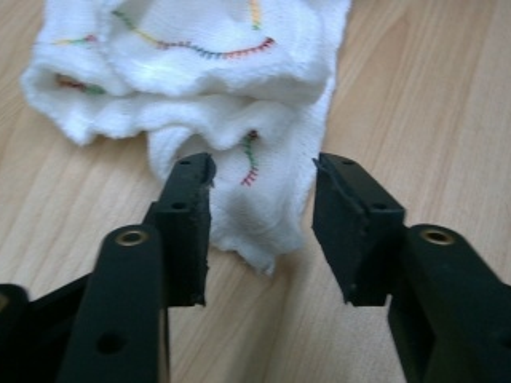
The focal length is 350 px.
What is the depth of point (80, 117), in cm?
14.3
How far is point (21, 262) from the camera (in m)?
0.125
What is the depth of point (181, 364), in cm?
11.0
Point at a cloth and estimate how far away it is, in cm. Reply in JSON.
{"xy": [203, 72], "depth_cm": 12.7}
